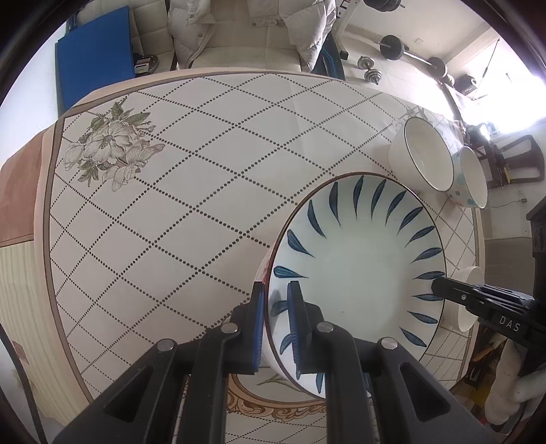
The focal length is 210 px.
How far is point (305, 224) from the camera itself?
0.450 feet

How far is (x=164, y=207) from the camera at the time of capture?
0.213 meters

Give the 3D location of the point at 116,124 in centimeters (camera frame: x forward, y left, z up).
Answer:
(20.6, 22.6, 15.4)

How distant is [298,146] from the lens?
0.243 metres

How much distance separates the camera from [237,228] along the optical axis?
22.5 centimetres

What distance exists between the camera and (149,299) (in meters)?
0.202

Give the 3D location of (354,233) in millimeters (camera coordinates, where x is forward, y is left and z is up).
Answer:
(154, -62, -1)

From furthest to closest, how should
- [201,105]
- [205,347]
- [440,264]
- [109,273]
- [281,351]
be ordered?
[201,105] > [109,273] > [440,264] > [281,351] > [205,347]

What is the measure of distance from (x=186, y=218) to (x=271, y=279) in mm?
139

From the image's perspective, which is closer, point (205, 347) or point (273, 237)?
point (205, 347)

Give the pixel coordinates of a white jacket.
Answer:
(266, 10)

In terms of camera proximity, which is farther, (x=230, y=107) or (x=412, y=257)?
(x=230, y=107)

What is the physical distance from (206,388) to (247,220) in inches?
7.49

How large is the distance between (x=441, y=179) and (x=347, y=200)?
234mm

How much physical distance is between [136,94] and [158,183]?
0.548ft

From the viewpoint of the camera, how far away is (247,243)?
0.226m

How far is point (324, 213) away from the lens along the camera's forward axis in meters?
0.142

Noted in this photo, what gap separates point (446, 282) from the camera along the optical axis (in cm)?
13.9

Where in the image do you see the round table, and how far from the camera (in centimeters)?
(204, 170), 22.3 centimeters
